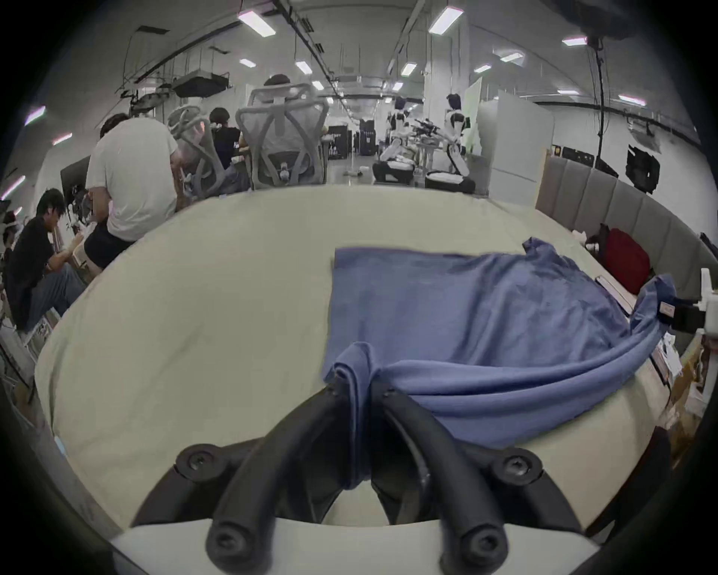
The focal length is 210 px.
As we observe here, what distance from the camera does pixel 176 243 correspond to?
1.543 feet

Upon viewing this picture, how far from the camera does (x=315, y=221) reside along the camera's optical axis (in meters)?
0.536

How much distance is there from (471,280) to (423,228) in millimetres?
242

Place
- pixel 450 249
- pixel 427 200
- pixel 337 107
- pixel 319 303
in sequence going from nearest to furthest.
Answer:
pixel 319 303, pixel 450 249, pixel 427 200, pixel 337 107

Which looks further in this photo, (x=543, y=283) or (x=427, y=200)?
(x=427, y=200)

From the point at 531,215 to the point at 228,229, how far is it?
1.240m

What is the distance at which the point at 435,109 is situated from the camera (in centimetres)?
372.2

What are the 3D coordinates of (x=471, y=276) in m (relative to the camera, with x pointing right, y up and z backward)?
(0.184, 0.020, -0.322)

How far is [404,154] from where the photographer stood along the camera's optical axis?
11.125 feet

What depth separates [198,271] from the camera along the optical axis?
13.83 inches

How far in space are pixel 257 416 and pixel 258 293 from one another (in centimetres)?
18.9

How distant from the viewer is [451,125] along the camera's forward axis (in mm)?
2074

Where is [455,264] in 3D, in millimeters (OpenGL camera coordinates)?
(171, 43, -356)

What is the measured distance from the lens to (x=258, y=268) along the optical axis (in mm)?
357

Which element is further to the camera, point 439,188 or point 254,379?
point 439,188

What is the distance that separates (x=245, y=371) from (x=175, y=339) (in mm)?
136

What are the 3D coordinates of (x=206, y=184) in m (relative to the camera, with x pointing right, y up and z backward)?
(-1.123, 0.759, -1.176)

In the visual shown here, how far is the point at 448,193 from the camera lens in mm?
893

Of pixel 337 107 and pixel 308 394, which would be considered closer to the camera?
pixel 308 394

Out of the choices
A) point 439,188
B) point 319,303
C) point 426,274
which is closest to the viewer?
point 319,303

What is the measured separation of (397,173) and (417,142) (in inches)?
26.70

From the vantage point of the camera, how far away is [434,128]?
2.111 meters

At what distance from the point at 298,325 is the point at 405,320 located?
134 millimetres
